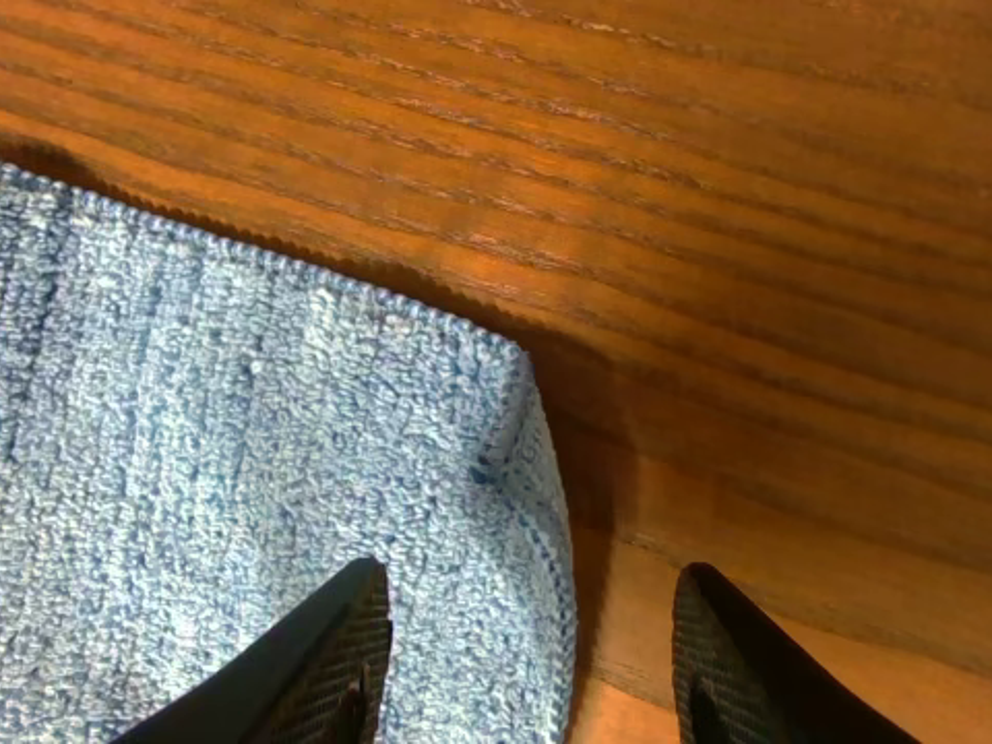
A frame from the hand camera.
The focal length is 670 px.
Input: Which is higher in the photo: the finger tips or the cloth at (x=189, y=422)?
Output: the cloth at (x=189, y=422)
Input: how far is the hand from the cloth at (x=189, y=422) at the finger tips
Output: roughly 7.4 centimetres
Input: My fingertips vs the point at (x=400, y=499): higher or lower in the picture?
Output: lower
